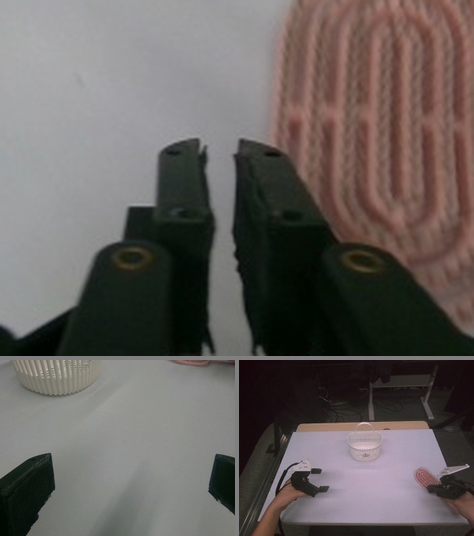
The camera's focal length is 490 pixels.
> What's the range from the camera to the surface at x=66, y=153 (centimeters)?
around 15.7 cm
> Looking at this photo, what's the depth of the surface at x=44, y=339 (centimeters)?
around 6.0 cm
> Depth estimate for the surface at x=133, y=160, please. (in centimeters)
around 15.8 cm
